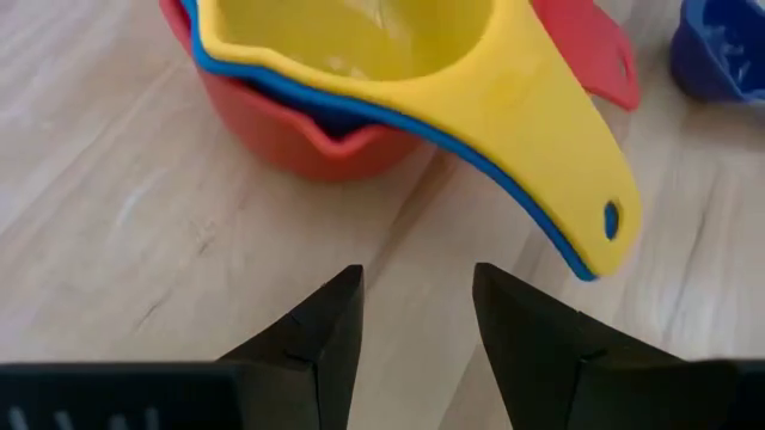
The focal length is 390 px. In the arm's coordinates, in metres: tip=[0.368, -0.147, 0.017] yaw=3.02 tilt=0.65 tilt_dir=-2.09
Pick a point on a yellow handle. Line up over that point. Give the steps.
Yellow handle: pixel (562, 155)
Where the gripper would land: (397, 290)
Error right in the picture ≈ 0.023 m
Error up in the picture ≈ 0.028 m
Picture right, in the arm's axes = (cos(yaw), sin(yaw)) = (cos(3.02), sin(3.02)) = (-0.993, 0.121)
Picture up, in the arm's axes = (-sin(yaw), cos(yaw)) = (-0.121, -0.993)
Move = error right × picture right + error up × picture up = 0.023 × (-0.993, 0.121) + 0.028 × (-0.121, -0.993) = (-0.026, -0.025) m
New position = tip + move = (0.368, -0.147) + (-0.026, -0.025) = (0.342, -0.172) m
Length of the move = √((-0.026)² + (-0.025)²) = 0.036 m
Lined up already (within 0.02 m)? 0.036 ≥ 0.02, so no
